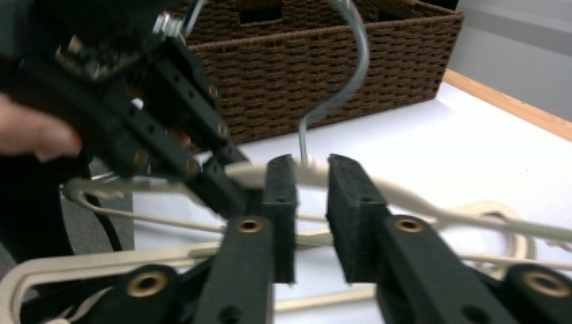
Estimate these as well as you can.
Compare the depth of pixel 262,157 and pixel 153,245; which is closer to the camera?
pixel 153,245
Please give distance of pixel 153,245 from pixel 347,227. [cm] Just the number.
22.0
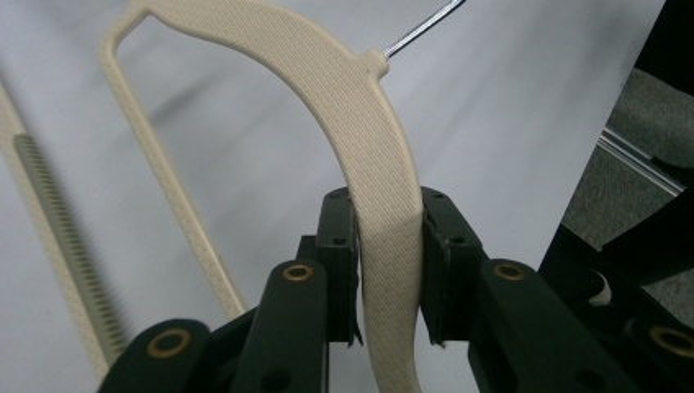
Compare the depth of pixel 390,187 and pixel 262,182; which is closer to the camera?
pixel 390,187
Please give distance of pixel 313,205 from pixel 262,182. [cm] Just the number.
2.4
